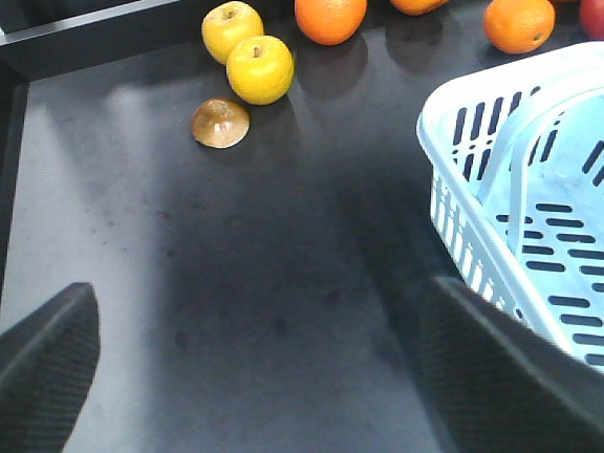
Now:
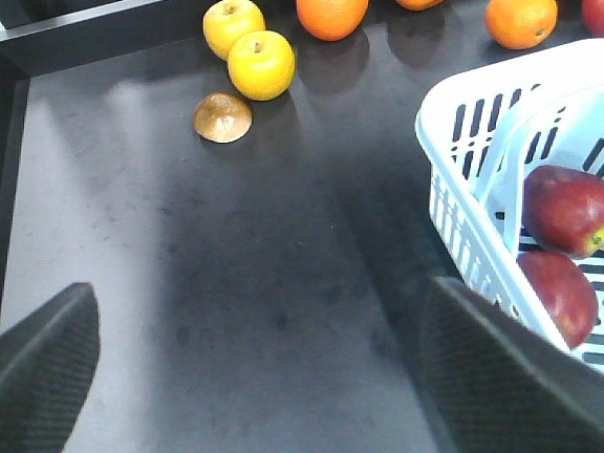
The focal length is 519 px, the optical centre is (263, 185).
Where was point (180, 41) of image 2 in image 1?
[179, 45]
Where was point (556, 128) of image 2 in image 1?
[555, 131]
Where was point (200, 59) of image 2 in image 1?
[199, 63]
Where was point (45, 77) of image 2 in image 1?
[44, 81]
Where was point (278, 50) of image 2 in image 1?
[277, 55]
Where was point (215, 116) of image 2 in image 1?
[213, 122]
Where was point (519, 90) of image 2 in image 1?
[519, 93]
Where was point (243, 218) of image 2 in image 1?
[243, 222]
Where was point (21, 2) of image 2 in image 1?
[20, 7]
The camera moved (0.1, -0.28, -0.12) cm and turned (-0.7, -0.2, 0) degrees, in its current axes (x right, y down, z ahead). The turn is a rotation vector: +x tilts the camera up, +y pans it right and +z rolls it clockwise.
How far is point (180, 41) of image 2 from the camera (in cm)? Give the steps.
Match in image 1: (179, 45)
Lens distortion: small
With the camera's turn undone = (179, 45) rotated by (0.7, 0.2, 0) degrees = (181, 38)
Shift in y = 38 - 41 = -3 px, too small to triangulate
Depth: about 74.3 cm
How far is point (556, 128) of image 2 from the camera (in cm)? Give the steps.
Match in image 1: (555, 131)
Lens distortion: small
With the camera's turn undone = (555, 131) rotated by (0.7, 0.2, 0) degrees = (558, 124)
Shift in y = 124 - 128 = -4 px, too small to triangulate
Depth: about 48.1 cm
